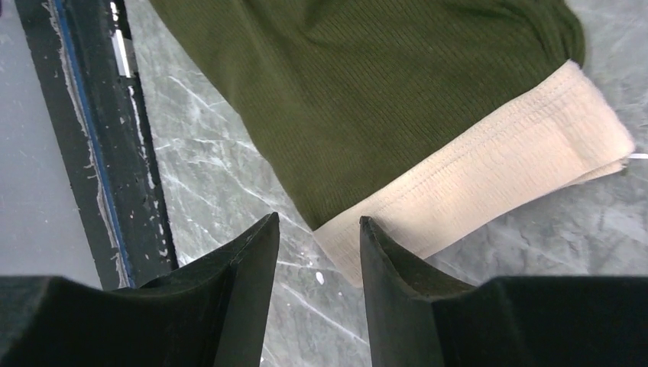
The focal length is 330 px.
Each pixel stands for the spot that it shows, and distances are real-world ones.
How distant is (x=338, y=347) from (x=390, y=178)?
130 mm

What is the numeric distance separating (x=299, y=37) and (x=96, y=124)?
20.9 centimetres

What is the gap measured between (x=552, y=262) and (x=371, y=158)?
9.0cm

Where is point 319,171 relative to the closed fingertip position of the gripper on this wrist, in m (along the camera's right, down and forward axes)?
(0.000, -0.024, 0.015)

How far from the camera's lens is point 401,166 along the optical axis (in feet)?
0.48

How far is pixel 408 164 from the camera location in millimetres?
144

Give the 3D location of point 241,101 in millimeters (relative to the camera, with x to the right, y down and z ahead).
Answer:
(-46, -42, 173)

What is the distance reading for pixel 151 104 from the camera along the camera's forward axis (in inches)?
9.06

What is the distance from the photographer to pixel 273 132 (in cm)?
17.0

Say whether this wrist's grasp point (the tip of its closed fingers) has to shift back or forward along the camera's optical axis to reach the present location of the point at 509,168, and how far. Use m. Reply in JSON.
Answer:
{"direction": "back", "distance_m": 0.023}

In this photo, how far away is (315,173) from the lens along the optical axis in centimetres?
16.6

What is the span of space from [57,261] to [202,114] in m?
0.31

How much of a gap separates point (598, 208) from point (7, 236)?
23.99 inches

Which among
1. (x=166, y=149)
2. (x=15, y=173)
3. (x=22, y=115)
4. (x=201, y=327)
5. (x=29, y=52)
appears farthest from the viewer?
(x=15, y=173)

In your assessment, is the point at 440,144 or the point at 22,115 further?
the point at 22,115

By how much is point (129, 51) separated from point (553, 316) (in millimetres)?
271

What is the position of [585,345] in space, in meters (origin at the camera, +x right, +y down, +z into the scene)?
(0.023, 0.015, 0.029)

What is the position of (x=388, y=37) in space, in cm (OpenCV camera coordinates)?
(2.4, -5.9, 13.5)

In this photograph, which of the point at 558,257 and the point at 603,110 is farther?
the point at 558,257

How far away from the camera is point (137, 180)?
0.860ft

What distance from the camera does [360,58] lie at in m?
0.14

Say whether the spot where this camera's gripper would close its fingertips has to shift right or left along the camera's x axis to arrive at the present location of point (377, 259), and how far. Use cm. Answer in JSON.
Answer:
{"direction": "right", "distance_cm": 1.9}

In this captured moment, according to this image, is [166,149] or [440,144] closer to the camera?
[440,144]

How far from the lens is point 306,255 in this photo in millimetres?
205

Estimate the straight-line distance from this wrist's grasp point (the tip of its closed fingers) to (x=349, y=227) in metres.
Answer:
0.02

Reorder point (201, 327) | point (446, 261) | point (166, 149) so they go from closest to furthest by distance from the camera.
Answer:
point (201, 327) → point (446, 261) → point (166, 149)

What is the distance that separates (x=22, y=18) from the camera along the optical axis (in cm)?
26.3
